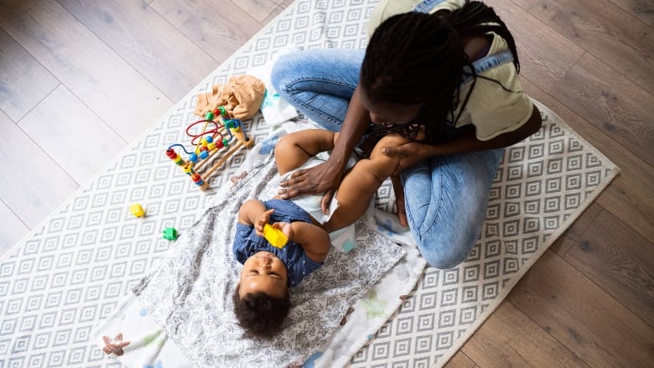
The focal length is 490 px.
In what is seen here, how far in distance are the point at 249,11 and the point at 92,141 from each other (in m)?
0.67

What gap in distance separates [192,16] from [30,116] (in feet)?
2.05

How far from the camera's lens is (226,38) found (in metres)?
1.64

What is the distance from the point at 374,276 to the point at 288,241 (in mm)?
285

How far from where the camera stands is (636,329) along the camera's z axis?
1311mm

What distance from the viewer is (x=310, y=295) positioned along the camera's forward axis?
1.33 metres

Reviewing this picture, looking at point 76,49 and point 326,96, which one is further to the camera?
point 76,49

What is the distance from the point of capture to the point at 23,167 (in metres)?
1.54

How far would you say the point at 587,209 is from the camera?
1411mm

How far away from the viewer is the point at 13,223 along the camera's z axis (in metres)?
1.49

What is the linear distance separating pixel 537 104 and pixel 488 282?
57cm

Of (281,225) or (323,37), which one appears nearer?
(281,225)

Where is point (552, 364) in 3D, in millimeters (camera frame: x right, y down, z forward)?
(605, 485, 1305)

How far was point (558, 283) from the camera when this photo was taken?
1358 millimetres

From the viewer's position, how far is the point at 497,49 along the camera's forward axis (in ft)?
3.04

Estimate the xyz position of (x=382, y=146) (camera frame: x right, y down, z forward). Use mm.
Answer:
(138, -94, 1203)

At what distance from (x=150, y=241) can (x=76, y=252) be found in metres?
0.23

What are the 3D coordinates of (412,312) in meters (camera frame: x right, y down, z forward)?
(0.24, 0.36, 1.35)

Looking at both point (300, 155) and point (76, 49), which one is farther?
point (76, 49)

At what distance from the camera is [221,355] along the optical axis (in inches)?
50.6

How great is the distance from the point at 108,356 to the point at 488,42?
126 cm
